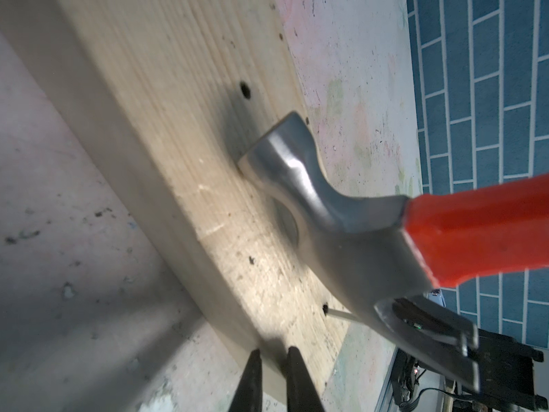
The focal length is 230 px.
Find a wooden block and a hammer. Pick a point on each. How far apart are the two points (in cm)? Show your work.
Wooden block: at (168, 82), depth ≈ 6.2 cm
Hammer: at (472, 226), depth ≈ 5.5 cm
Difference across the image ≈ 8.5 cm
Depth difference = 6.2 - 5.5 = 0.7 cm
Total distance = sqrt(difference across the image^2 + depth difference^2) = sqrt(8.5^2 + 0.7^2) = 8.5 cm
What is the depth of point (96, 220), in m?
0.081
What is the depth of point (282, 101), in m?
0.098
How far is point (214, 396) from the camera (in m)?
0.114
